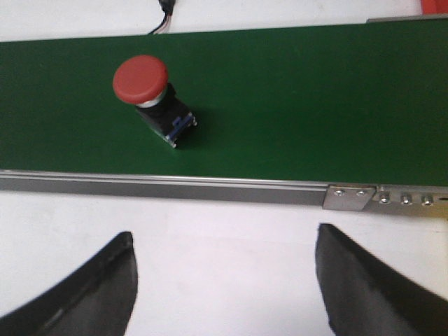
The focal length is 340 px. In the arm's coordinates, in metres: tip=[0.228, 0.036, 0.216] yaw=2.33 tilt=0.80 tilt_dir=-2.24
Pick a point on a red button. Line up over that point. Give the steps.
Red button: at (151, 94)
Where the gripper would land: (265, 293)
Error right in the image ≈ -0.053 m
Error up in the image ≈ 0.107 m
Image right, in the arm's axes = (cos(yaw), sin(yaw)) = (cos(2.33), sin(2.33)) = (-0.688, 0.725)
Image up, in the arm's axes = (-sin(yaw), cos(yaw)) = (-0.725, -0.688)
Move = error right × image right + error up × image up = -0.053 × (-0.688, 0.725) + 0.107 × (-0.725, -0.688) = (-0.041, -0.112) m
Goal = tip + move = (0.228, 0.036) + (-0.041, -0.112) = (0.187, -0.076) m
Length of the move = √((-0.041)² + (-0.112)²) = 0.119 m
Already lined up (within 0.02 m)? 0.119 ≥ 0.02, so no
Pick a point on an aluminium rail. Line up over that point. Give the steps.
Aluminium rail: at (210, 188)
Where the gripper would land: (265, 293)
Error right in the image ≈ -0.037 m
Error up in the image ≈ 0.081 m
Image right, in the arm's axes = (cos(yaw), sin(yaw)) = (cos(2.33), sin(2.33)) = (-0.688, 0.725)
Image up, in the arm's axes = (-sin(yaw), cos(yaw)) = (-0.725, -0.688)
Move = error right × image right + error up × image up = -0.037 × (-0.688, 0.725) + 0.081 × (-0.725, -0.688) = (-0.033, -0.083) m
Goal = tip + move = (0.228, 0.036) + (-0.033, -0.083) = (0.195, -0.047) m
Length of the move = √((-0.033)² + (-0.083)²) = 0.089 m
Already lined up (within 0.02 m)? 0.089 ≥ 0.02, so no
